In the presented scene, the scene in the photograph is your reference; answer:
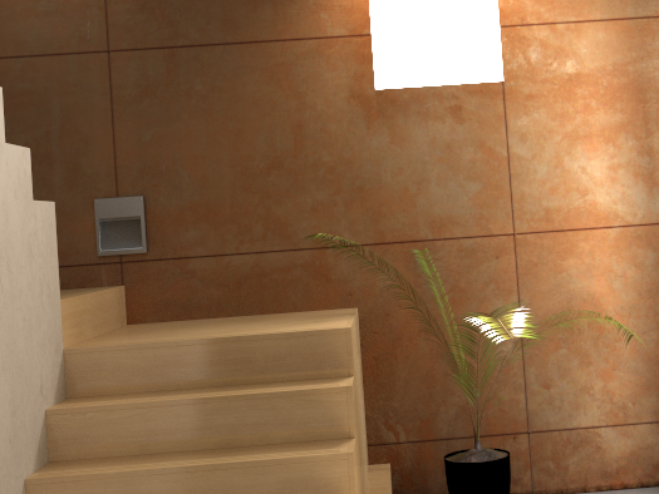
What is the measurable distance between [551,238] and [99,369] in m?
2.12

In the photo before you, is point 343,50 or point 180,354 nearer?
point 180,354

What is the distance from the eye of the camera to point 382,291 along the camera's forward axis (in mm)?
5146

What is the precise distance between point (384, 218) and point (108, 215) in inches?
49.4

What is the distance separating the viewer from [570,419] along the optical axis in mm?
5113

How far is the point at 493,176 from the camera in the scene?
5.11 meters

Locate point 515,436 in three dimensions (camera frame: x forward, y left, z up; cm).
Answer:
(513, -86, -88)

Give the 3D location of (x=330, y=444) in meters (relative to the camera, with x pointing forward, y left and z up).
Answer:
(3.83, -0.01, -0.67)

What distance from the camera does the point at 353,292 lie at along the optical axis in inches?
203

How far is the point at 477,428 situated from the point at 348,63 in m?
1.75

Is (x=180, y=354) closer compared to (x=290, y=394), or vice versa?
(x=290, y=394)

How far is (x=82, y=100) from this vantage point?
5200mm

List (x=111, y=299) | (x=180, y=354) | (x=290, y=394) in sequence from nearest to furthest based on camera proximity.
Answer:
(x=290, y=394) → (x=180, y=354) → (x=111, y=299)

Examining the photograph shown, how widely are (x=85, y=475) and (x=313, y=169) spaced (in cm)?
194

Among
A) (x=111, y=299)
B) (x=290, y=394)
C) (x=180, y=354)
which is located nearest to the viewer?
(x=290, y=394)

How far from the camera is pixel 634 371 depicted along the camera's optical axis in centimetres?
509

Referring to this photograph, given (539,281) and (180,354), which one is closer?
(180,354)

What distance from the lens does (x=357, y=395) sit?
170 inches

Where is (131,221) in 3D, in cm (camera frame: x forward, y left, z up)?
(525, 91, 12)

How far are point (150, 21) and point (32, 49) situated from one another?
21.6 inches

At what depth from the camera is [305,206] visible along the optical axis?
16.9 feet

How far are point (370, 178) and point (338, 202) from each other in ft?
0.61

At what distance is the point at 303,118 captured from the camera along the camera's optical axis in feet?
16.9
